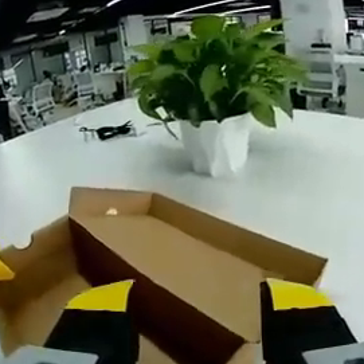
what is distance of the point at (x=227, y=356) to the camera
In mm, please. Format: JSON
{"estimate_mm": 198}

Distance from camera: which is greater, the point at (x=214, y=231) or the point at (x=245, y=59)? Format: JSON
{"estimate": "point at (x=245, y=59)"}

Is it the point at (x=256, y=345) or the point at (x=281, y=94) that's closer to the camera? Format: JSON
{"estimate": "point at (x=256, y=345)"}

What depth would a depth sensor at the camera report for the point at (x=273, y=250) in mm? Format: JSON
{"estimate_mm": 320}

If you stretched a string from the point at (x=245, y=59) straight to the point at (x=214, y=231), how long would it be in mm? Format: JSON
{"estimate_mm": 325}

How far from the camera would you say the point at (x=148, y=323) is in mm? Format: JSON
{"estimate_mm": 282}

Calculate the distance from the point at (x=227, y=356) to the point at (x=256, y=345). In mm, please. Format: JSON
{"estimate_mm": 40}

